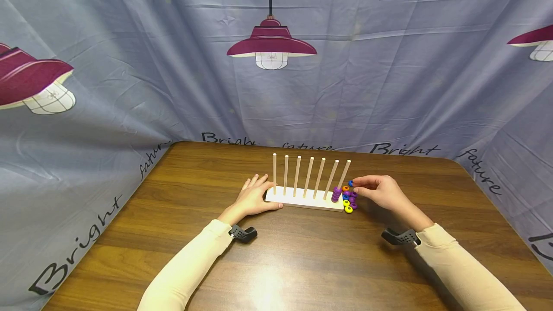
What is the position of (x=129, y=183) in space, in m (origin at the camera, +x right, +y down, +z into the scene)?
(-0.383, 0.082, 0.544)

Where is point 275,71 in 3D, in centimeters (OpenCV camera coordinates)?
(1.0, -23.4, 50.9)

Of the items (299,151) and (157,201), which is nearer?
(157,201)

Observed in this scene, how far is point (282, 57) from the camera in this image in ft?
1.573

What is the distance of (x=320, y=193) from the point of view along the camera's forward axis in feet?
1.839

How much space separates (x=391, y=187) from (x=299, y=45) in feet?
1.347

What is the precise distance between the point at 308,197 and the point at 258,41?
1.445ft

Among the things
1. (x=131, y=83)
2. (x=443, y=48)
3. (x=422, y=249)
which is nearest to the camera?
(x=422, y=249)

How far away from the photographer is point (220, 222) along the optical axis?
0.450m

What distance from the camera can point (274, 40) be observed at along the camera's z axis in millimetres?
452

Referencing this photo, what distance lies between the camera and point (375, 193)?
1.527 ft

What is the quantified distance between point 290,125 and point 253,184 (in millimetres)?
236

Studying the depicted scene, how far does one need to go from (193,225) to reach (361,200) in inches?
17.94

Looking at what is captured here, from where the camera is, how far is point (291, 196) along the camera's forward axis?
55.7 centimetres

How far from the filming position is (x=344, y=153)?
2.415ft

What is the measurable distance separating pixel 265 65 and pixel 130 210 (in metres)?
0.549

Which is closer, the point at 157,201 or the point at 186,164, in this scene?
the point at 157,201

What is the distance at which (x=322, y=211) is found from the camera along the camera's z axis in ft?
1.752

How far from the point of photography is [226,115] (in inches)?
25.18

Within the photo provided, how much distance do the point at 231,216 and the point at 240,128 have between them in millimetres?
338

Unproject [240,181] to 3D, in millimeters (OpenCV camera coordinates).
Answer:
(-95, 86, 620)

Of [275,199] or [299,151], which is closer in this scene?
[275,199]

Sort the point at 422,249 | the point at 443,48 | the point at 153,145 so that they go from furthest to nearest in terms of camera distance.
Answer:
1. the point at 153,145
2. the point at 443,48
3. the point at 422,249
